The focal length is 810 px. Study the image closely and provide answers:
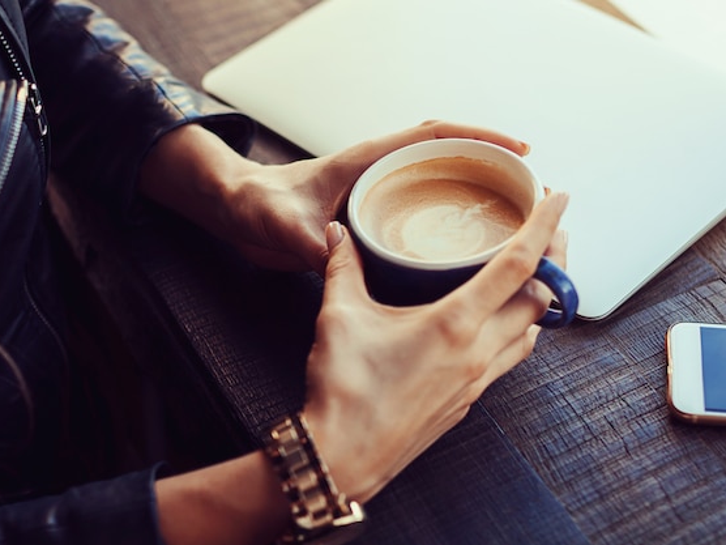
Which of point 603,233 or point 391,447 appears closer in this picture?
point 391,447

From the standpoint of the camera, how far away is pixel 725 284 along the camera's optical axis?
0.71 m

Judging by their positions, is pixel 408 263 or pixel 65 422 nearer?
pixel 408 263

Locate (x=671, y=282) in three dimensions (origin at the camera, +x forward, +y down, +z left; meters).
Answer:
(0.72, 0.01, -0.27)

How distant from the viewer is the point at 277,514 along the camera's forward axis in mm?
580

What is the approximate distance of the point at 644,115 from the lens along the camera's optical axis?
31.6 inches

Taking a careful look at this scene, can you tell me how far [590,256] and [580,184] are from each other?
0.27 feet

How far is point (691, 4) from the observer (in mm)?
1019

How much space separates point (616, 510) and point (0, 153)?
0.51 meters

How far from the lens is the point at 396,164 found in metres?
0.65

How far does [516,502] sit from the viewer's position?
590 millimetres

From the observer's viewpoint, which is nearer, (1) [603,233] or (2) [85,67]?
(1) [603,233]

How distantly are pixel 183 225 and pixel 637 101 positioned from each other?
481mm

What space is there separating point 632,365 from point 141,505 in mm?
400

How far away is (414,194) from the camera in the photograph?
2.13 ft

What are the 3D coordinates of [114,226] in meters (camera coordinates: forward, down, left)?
(0.86, -0.05, 0.26)

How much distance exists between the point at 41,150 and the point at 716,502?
647 millimetres

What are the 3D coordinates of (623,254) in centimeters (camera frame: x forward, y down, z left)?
(71, -2, -23)

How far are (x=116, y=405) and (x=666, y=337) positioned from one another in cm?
71

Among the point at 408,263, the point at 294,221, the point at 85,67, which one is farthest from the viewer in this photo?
the point at 85,67

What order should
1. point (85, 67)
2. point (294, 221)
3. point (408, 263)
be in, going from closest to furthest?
point (408, 263)
point (294, 221)
point (85, 67)

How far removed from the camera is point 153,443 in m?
1.04

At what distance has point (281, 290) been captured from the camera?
749 mm
